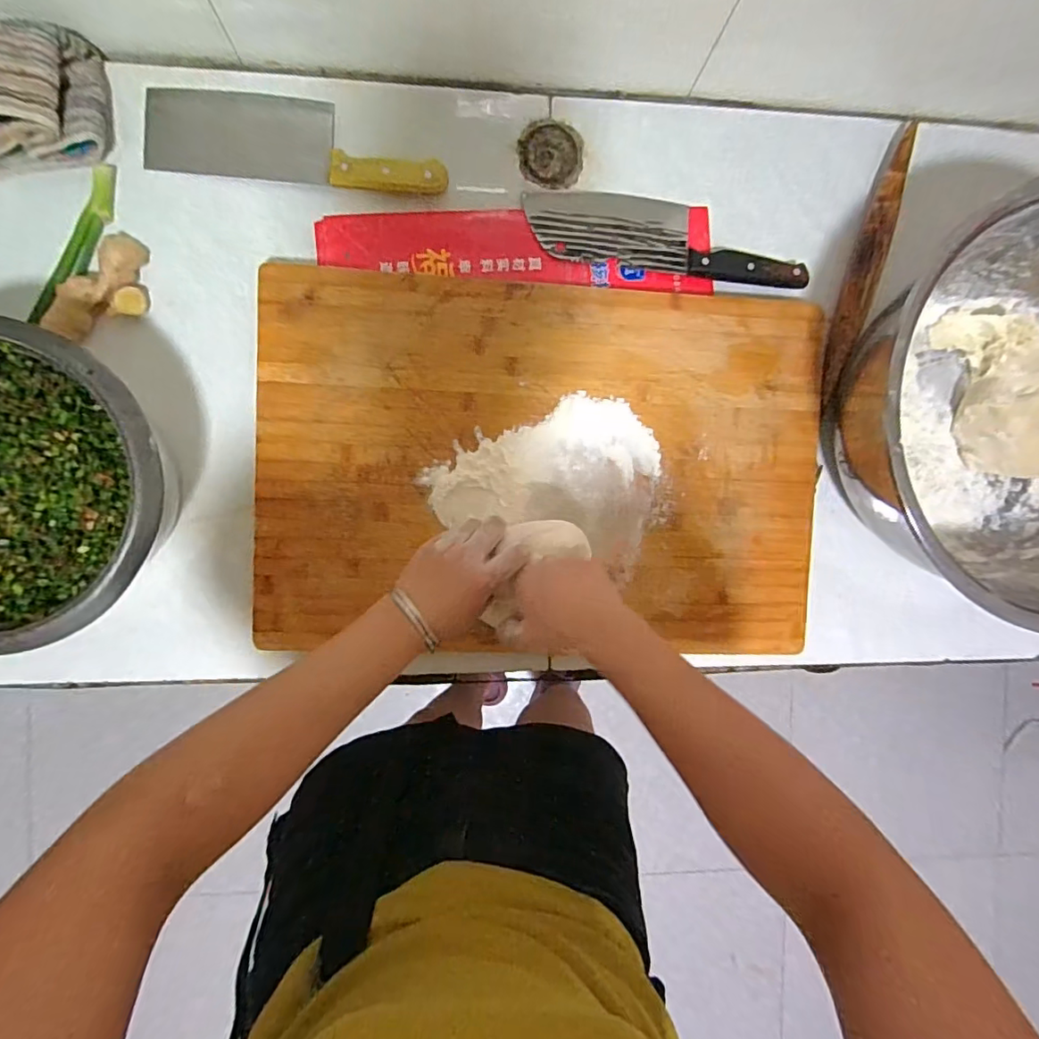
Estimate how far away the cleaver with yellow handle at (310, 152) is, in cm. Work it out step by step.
Opposite edges: (142, 140), (447, 170)
Physical size parallel to the image plane ≈ 29.8 cm
Size in pixels = √((447 - 142)² + (170 - 140)²) = 306 px
Focal length ≈ 530 px
Distance from the camera = focal length · physical size / size in pixels = 530 · 29.8 / 306 = 51.6 cm
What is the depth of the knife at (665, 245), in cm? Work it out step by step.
Opposite edges: (529, 227), (804, 265)
Physical size parallel to the image plane ≈ 28.9 cm
Size in pixels = √((804 - 529)² + (265 - 227)²) = 278 px
Distance from the camera = focal length · physical size / size in pixels = 530 · 28.9 / 278 = 55.1 cm
